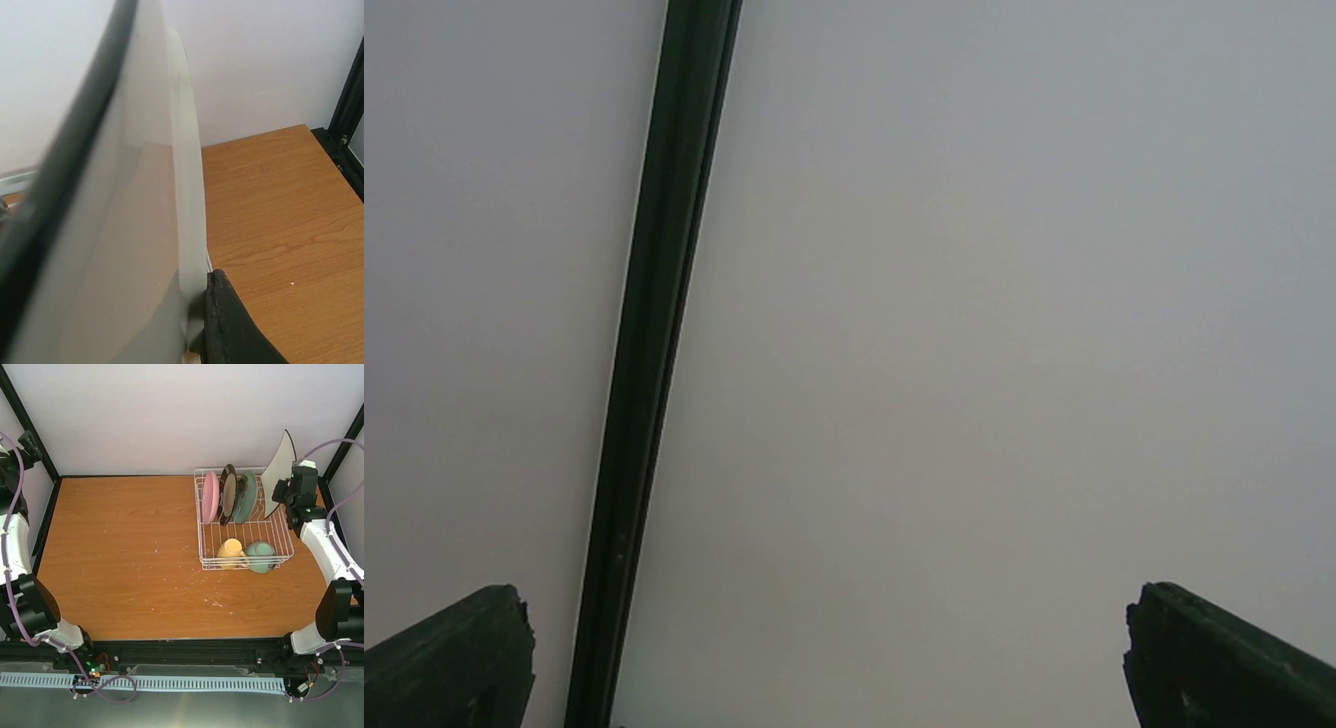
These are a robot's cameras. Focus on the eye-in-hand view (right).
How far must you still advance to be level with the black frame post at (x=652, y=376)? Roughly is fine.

31 cm.

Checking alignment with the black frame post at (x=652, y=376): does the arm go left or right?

Left.

